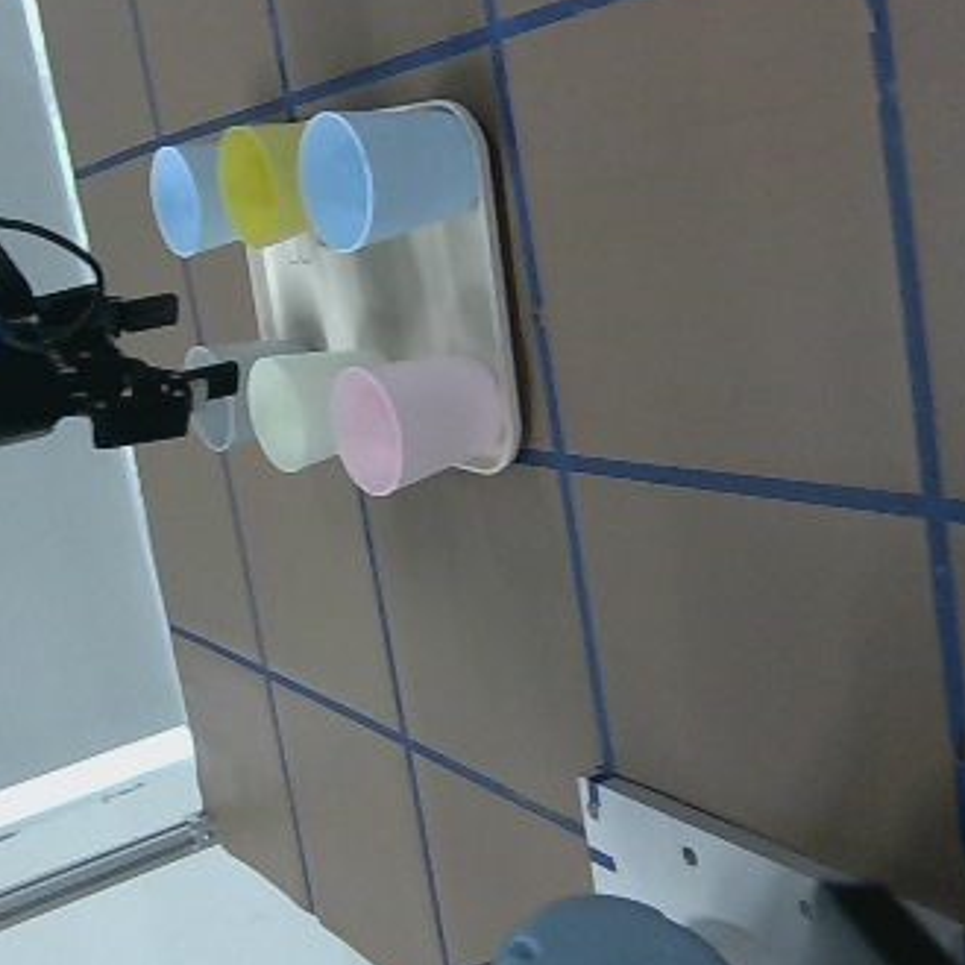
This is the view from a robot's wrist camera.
Please work out how wide the IKEA cup at (385, 174) is.
A. 39 millimeters B. 203 millimeters C. 117 millimeters D. 68 millimeters
Answer: D. 68 millimeters
How long is it, the IKEA cup at (385, 174)?
A. 37 millimeters B. 60 millimeters C. 100 millimeters
Answer: C. 100 millimeters
How far away from the viewer does the IKEA cup at (385, 174) sit?
A. 386 millimeters B. 721 millimeters
Answer: B. 721 millimeters
